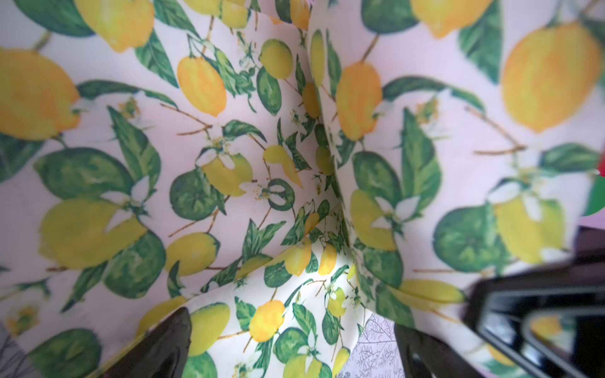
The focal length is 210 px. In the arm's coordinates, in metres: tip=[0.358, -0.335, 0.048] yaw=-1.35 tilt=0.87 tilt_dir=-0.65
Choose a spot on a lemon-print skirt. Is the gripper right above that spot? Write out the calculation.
Lemon-print skirt: at (286, 167)
Going straight down, the gripper lands at: (256, 299)
Error right in the picture ≈ 0.022 m
Error up in the picture ≈ 0.071 m
Picture right, in the arm's axes = (cos(yaw), sin(yaw)) = (cos(-1.35), sin(-1.35)) = (0.219, -0.976)
Picture up, in the arm's axes = (-sin(yaw), cos(yaw)) = (0.976, 0.219)
Move = error right · picture right + error up · picture up = 0.022 · (0.219, -0.976) + 0.071 · (0.976, 0.219) = (0.074, -0.006) m
New position = tip + move = (0.358, -0.335) + (0.074, -0.006) = (0.432, -0.341) m
Distance to move = √(0.074² + (-0.006)²) = 0.074 m
Lined up (within 0.02 m)? 0.074 ≥ 0.02, so no
